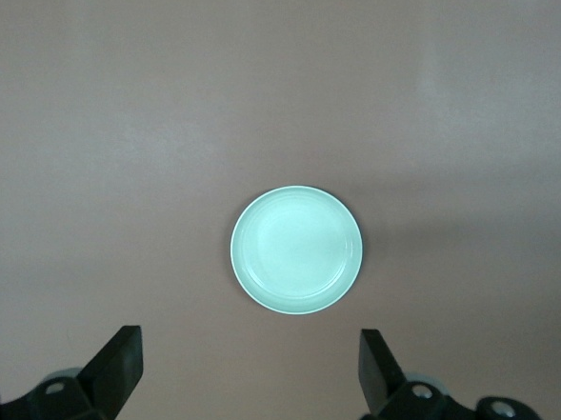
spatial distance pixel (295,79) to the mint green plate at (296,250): 263 millimeters
